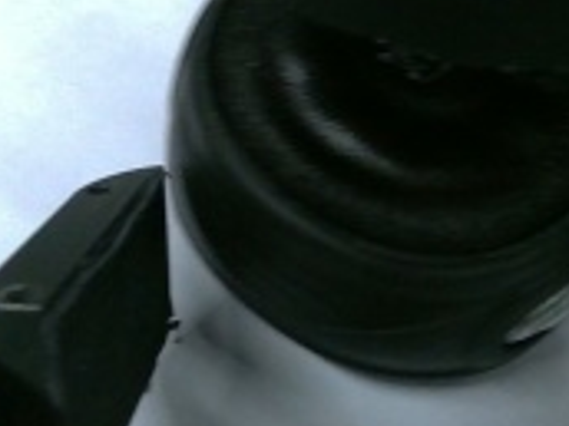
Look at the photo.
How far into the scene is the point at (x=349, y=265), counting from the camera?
Approximately 8.7 cm.

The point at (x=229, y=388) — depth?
I'd say 11.0 cm.

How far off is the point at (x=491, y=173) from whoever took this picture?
Roughly 8.8 cm.

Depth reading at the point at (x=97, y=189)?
That's 8.6 cm.

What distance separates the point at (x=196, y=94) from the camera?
I'd say 8.9 cm.

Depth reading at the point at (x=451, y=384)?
Estimated at 11.0 cm.

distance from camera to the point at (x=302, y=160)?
Close to 9.0 cm.

